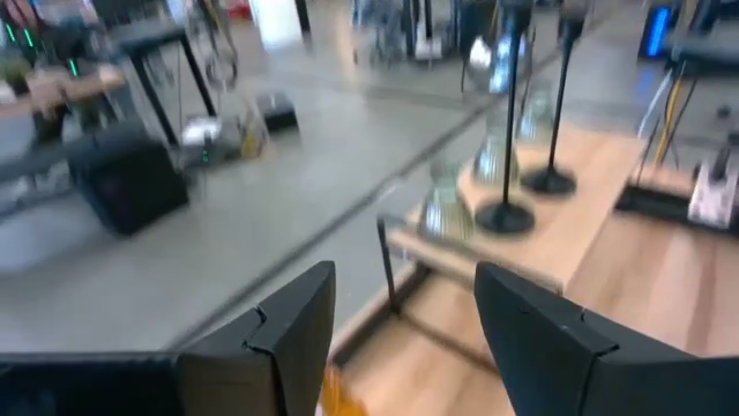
Q1. Tell me the distance from the viewpoint to the point at <241, 215>.
[A] 2.3 meters [B] 1.4 meters
A1. [A]

Q2. Check whether the distance from the camera to the point at <243, 225> is below 1.1 meters.
[A] No [B] Yes
A2. [A]

Q3. What distance is the point at <183, 245> from the camera at?
[A] 1.3 meters [B] 2.1 meters
A3. [B]

Q4. Find the difference in distance from the camera, the point at <632, 66> versus the point at <179, 247>.
[A] 1.2 meters [B] 0.4 meters [C] 0.7 meters [D] 2.2 meters
A4. [A]

Q5. So how far away from us is the point at <522, 127> in this picture?
[A] 0.9 meters [B] 1.5 meters [C] 0.6 meters
A5. [C]

Q6. Need depth of the point at <87, 253> from the camera.
[A] 2.2 meters [B] 3.4 meters [C] 1.4 meters
A6. [A]

Q7. If you measured straight from the point at <179, 247> to the point at <87, 253> with a ruler, what would you get? Roughly is fine.
A7. 0.6 meters.

